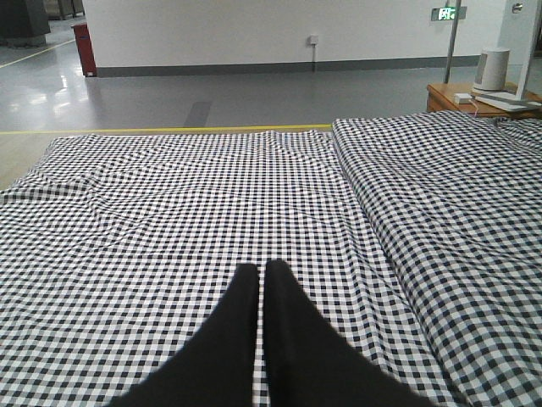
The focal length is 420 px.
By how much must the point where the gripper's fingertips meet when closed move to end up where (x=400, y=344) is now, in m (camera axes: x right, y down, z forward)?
(0.214, 0.216, 0.536)

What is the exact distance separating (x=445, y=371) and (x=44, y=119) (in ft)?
11.395

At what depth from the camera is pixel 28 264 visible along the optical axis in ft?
2.874

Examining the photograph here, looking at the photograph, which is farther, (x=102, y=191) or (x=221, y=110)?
(x=221, y=110)

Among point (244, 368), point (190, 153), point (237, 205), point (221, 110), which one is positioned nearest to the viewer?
point (244, 368)

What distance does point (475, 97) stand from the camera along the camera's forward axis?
1784 millimetres

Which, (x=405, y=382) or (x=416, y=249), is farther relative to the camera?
(x=416, y=249)

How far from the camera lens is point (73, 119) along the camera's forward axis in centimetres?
333.8

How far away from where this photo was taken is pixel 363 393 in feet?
0.197

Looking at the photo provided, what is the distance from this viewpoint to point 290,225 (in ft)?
3.206

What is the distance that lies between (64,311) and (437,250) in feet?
2.177

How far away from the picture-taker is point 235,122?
10.383 ft

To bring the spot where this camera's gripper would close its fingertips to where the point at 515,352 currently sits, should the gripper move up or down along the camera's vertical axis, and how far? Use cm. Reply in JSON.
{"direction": "down", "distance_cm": 18.1}

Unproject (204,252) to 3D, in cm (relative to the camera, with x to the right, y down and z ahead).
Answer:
(-12.2, 14.2, 89.1)

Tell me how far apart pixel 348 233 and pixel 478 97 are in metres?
1.225

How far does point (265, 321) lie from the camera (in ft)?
0.335

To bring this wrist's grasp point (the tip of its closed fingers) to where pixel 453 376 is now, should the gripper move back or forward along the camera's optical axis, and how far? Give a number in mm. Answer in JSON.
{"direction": "forward", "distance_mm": 446}

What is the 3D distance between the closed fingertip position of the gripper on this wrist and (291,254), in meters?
0.765

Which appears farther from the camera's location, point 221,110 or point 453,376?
point 221,110

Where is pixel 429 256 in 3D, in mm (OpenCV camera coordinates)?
(291, 123, 735)

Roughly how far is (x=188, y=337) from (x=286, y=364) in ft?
2.143

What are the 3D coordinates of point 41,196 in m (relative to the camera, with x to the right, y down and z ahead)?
(-0.588, 0.029, 1.127)

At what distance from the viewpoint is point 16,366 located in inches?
25.15

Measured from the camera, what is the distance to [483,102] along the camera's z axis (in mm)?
1737

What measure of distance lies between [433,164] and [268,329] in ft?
3.567

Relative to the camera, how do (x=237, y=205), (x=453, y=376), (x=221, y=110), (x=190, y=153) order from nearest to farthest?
(x=453, y=376), (x=237, y=205), (x=190, y=153), (x=221, y=110)

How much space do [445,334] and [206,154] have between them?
0.934 m
